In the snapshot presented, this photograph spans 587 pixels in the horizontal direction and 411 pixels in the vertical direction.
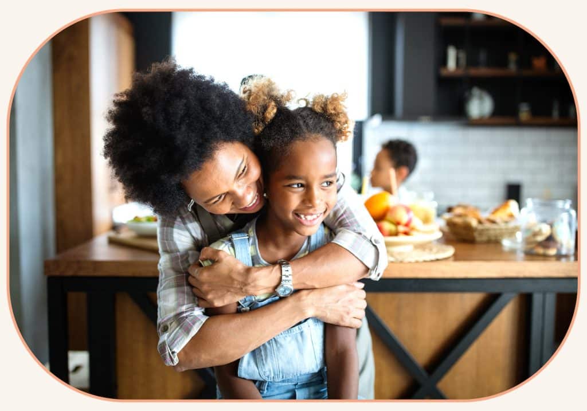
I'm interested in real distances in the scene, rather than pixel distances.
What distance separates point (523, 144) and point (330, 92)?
3.05 meters

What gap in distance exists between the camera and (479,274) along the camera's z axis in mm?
1225

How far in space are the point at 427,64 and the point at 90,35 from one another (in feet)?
6.52

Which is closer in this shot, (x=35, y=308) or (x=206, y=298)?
(x=206, y=298)

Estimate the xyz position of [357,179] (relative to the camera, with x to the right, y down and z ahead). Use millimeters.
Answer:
(334, -136, 2643)

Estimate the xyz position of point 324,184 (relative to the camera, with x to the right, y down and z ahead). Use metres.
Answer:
(0.05, -0.03, 0.80)

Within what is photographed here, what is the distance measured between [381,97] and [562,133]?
4.12 feet

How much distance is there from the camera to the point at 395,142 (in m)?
2.74

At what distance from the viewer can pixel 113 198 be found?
2.87 meters

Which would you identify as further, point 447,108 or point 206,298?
point 447,108

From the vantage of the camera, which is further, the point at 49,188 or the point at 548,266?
the point at 49,188

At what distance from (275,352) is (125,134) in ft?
1.44

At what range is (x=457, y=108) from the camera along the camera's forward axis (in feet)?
11.4

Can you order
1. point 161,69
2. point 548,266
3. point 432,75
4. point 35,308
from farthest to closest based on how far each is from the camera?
point 432,75 → point 35,308 → point 548,266 → point 161,69

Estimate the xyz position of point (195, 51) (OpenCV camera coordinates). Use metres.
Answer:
(-0.50, -0.78, 2.57)

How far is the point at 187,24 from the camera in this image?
113 inches

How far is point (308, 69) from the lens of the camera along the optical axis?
4.48 ft

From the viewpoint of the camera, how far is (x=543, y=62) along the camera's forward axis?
3277mm

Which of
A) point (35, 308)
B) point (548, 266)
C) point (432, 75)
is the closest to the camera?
point (548, 266)

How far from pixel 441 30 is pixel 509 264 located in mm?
2498

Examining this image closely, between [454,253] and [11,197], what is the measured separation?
5.54ft

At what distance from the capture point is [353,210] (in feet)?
2.92

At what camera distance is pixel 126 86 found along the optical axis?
10.4 ft
